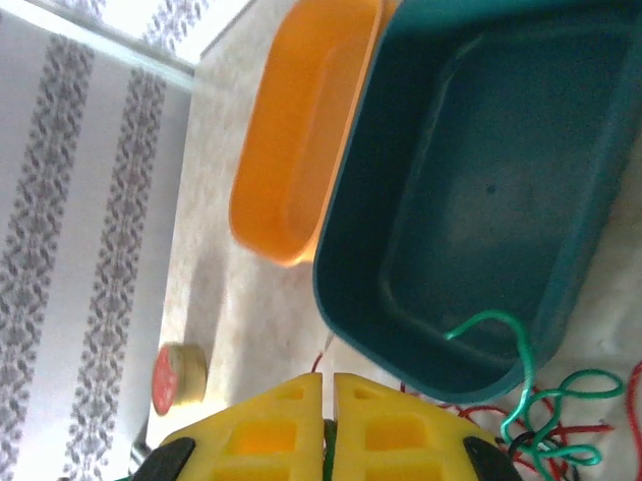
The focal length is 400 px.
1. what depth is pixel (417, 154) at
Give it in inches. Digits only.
12.4
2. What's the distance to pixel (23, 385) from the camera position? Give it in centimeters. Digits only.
61.7
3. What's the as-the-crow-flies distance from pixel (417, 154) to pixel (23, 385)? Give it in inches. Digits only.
27.0
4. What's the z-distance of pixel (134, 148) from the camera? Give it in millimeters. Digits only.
764
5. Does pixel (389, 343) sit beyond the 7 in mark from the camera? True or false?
True
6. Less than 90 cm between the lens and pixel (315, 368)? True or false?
True
